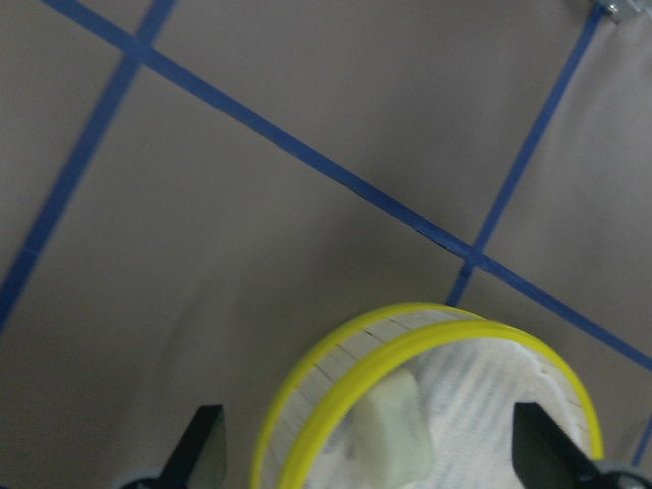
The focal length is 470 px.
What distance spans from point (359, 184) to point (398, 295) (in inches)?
3.12

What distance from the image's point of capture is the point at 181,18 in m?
0.26

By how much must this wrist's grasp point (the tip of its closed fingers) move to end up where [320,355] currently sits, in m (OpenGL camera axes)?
(-0.018, -0.008, -0.123)

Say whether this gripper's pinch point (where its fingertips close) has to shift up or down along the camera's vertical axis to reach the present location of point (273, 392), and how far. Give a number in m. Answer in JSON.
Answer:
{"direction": "down", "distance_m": 0.033}

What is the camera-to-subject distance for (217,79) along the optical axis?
264 millimetres

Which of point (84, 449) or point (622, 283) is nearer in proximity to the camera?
point (84, 449)

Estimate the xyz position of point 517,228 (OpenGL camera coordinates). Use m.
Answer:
(0.137, 0.011, -0.345)

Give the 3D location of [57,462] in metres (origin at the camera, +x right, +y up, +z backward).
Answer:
(-0.147, -0.118, -0.252)

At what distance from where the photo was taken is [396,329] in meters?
0.27

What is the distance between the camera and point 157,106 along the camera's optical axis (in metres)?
0.26

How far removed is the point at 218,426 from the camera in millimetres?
139

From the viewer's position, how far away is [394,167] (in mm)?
307

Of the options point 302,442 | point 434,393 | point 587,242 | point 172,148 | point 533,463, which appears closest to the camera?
point 533,463

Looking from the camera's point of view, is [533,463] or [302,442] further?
[302,442]

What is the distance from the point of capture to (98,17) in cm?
24.2

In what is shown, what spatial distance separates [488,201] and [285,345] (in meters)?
0.17

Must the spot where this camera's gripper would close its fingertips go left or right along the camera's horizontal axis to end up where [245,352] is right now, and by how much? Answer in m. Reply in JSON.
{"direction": "left", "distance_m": 0.063}

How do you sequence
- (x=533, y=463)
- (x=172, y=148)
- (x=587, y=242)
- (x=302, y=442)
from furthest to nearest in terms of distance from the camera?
(x=587, y=242)
(x=172, y=148)
(x=302, y=442)
(x=533, y=463)

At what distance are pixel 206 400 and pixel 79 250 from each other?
11.0 cm

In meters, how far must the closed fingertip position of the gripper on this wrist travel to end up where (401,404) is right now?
0.13

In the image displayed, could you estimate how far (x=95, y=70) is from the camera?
0.24 meters

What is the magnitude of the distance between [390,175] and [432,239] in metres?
0.05

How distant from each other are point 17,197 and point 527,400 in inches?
12.80

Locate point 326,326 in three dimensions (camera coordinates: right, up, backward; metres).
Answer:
(-0.003, -0.053, -0.299)

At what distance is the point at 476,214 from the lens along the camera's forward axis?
332mm

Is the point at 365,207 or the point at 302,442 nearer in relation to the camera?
the point at 302,442

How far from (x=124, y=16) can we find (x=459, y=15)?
20.8 cm
